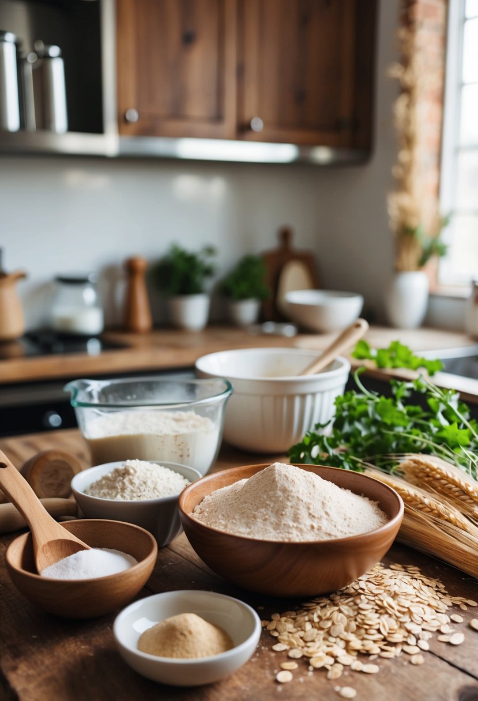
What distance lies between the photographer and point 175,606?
0.68 metres

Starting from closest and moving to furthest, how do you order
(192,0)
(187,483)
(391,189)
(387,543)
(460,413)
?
(387,543), (187,483), (460,413), (192,0), (391,189)

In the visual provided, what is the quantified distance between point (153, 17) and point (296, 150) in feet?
2.56

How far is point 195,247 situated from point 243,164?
0.48 m

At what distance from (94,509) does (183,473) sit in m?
0.14

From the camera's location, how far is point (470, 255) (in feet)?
9.34

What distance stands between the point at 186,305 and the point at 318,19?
136cm

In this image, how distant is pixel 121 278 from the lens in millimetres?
2980

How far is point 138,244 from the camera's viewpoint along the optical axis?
9.83 feet

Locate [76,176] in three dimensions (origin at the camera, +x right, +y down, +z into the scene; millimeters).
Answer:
(-693, -741, 2818)

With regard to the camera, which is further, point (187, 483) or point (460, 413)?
point (460, 413)

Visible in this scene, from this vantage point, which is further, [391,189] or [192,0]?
[391,189]

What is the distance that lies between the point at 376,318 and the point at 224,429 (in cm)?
206

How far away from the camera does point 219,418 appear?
1040 mm

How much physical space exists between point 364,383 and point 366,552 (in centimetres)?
142

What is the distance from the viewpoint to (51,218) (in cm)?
279

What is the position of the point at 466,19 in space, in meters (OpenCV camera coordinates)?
(0.95, -1.38, 2.76)

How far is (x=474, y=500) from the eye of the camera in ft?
2.78

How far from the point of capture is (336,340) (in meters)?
1.28

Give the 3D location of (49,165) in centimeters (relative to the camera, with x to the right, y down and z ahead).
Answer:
(-79, -77, 275)

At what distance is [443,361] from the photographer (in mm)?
2338

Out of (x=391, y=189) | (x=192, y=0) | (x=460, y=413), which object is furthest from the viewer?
(x=391, y=189)

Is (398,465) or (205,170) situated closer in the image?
(398,465)
